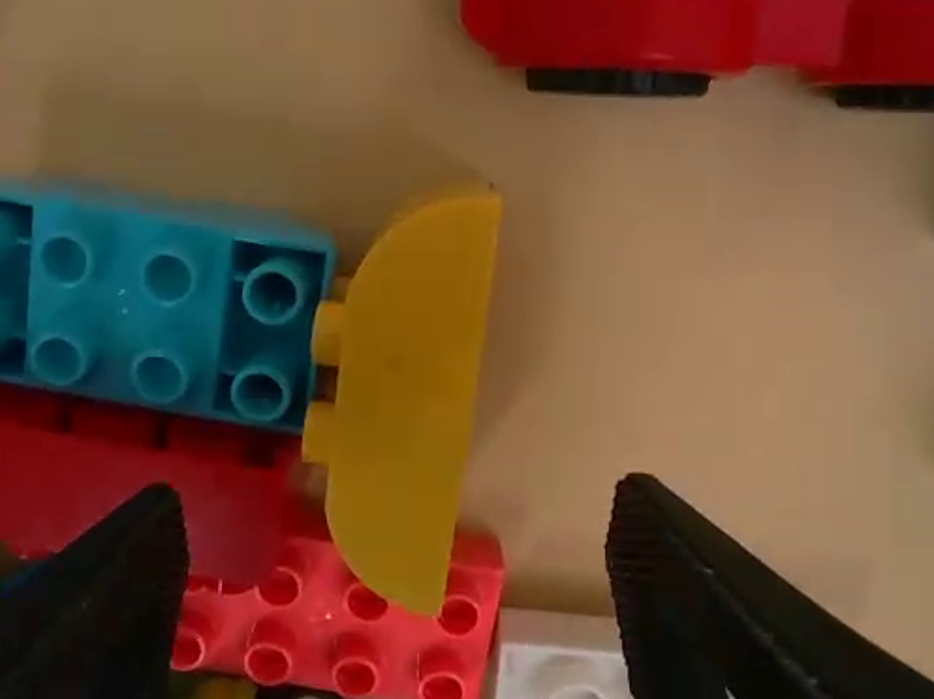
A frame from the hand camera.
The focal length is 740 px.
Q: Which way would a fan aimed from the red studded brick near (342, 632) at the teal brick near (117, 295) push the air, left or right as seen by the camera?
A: Left
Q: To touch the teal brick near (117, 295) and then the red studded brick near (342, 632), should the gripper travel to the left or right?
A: Right
